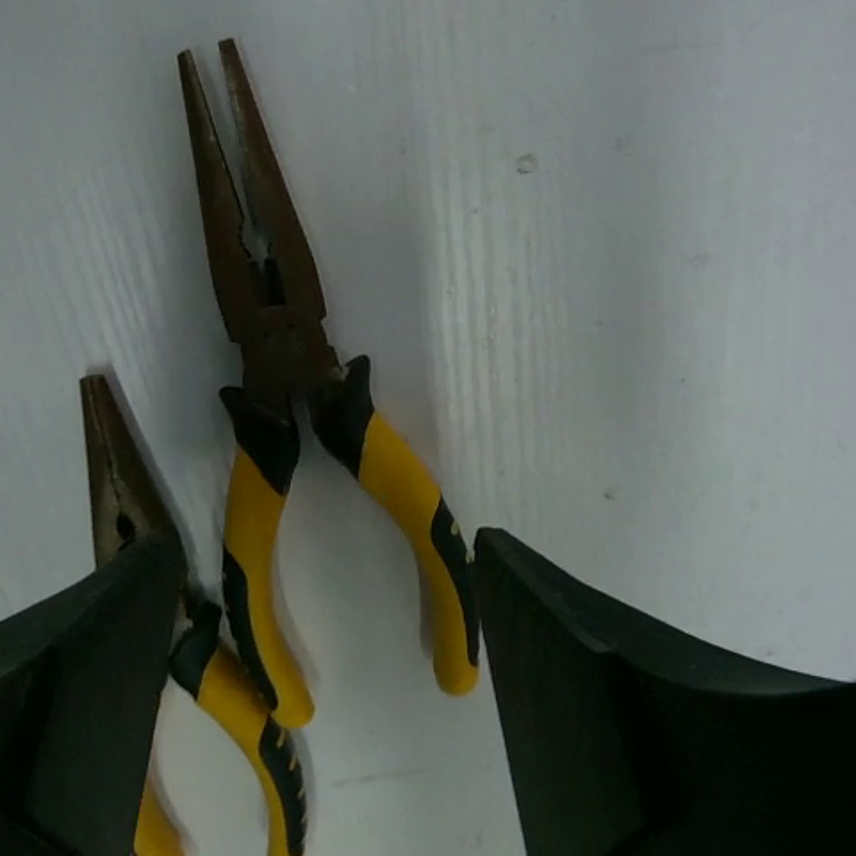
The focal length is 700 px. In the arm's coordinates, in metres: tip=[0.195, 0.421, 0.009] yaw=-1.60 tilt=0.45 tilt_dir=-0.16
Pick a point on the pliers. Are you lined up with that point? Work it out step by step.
Pliers: at (263, 268)
Where the gripper would land: (317, 487)
Offset right in the picture ~ -0.012 m
Offset up in the picture ~ 0.055 m
Picture right, in the arm's axes = (cos(yaw), sin(yaw)) = (cos(-1.60), sin(-1.60)) = (-0.029, -1.000)
Picture up, in the arm's axes = (-sin(yaw), cos(yaw)) = (1.000, -0.029)
Move = offset right * picture right + offset up * picture up = -0.012 * (-0.029, -1.000) + 0.055 * (1.000, -0.029) = (0.055, 0.010) m
Target = tip + move = (0.195, 0.421) + (0.055, 0.010) = (0.250, 0.431) m
Length of the move = sqrt(0.055**2 + 0.010**2) = 0.056 m
Lined up (within 0.02 m)? 0.056 >= 0.02, so no
